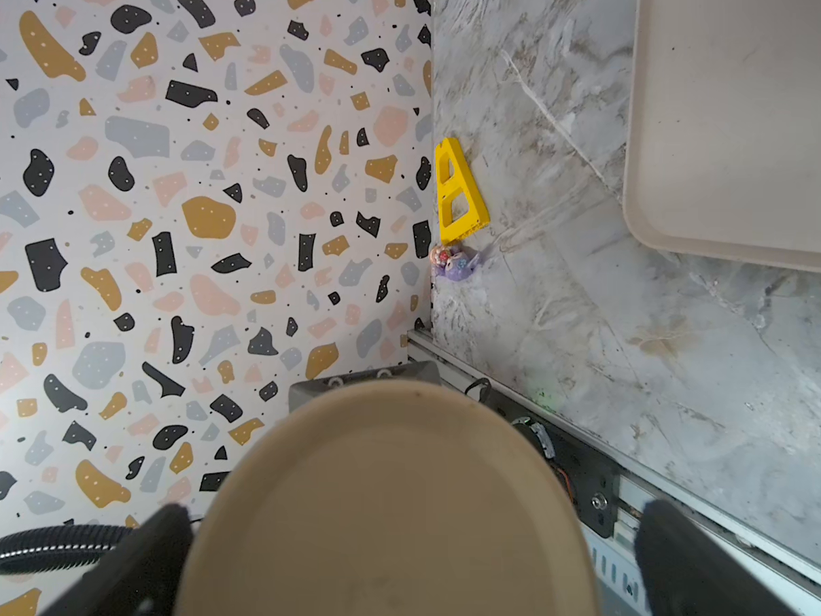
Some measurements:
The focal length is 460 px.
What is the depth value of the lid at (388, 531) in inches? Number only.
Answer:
4
